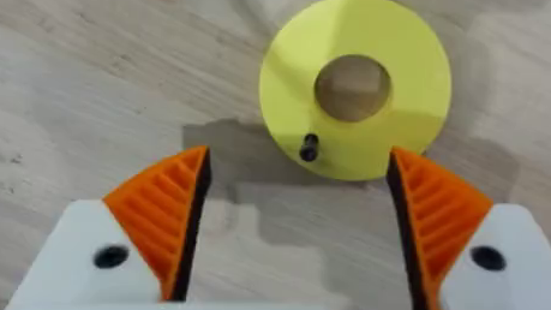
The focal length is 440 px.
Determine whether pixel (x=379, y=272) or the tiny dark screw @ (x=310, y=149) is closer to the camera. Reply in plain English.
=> Between pixel (x=379, y=272) and the tiny dark screw @ (x=310, y=149), the one more in the foreground is the tiny dark screw @ (x=310, y=149).
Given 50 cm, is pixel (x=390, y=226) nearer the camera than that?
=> yes
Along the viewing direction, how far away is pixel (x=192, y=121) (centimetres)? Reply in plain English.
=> Relative to the camera, pixel (x=192, y=121) sits at a depth of 23.7 cm.
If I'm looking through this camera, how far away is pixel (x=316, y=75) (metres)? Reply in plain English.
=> Looking through the camera, pixel (x=316, y=75) is about 0.203 m away.
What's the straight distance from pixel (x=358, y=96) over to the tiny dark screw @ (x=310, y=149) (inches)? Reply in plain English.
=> As the crow flies, pixel (x=358, y=96) to the tiny dark screw @ (x=310, y=149) is 1.5 in.
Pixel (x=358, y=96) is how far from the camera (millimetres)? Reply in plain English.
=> Pixel (x=358, y=96) is at a depth of 219 mm.
